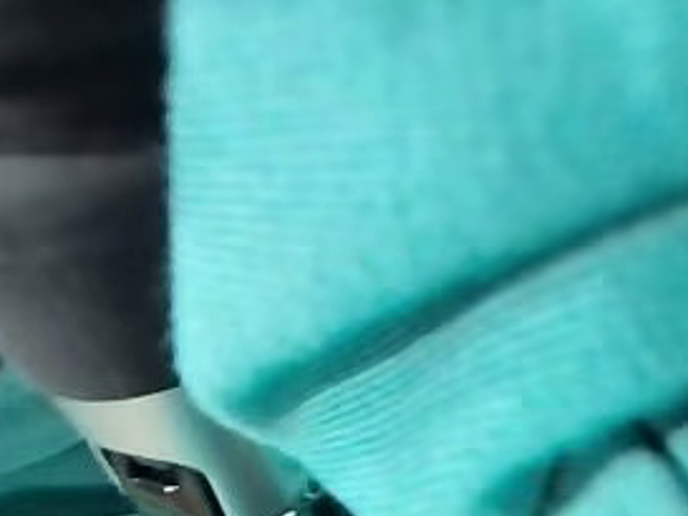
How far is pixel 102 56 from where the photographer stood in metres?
0.063

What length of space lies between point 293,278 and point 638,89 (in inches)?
1.07

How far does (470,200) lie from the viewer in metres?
0.048

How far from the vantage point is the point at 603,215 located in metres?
0.048

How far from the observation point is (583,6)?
0.043 metres

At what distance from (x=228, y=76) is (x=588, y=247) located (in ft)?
0.089

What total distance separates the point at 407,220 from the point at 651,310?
0.017 meters

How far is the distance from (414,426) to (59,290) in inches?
1.49

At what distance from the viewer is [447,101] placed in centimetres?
4.6

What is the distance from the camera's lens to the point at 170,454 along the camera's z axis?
0.082 meters

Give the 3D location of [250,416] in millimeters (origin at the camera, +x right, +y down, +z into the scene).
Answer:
(-8, 13, 65)

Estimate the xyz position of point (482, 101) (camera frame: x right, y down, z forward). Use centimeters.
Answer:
(0.9, -1.0, 4.6)

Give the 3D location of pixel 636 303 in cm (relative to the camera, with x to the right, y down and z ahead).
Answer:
(1.9, 0.3, 4.8)

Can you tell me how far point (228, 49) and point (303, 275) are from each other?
0.017 m

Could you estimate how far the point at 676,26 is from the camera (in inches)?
1.63

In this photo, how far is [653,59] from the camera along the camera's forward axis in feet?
0.139

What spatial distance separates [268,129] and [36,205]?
28 mm

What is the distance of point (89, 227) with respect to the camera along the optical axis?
0.071 m
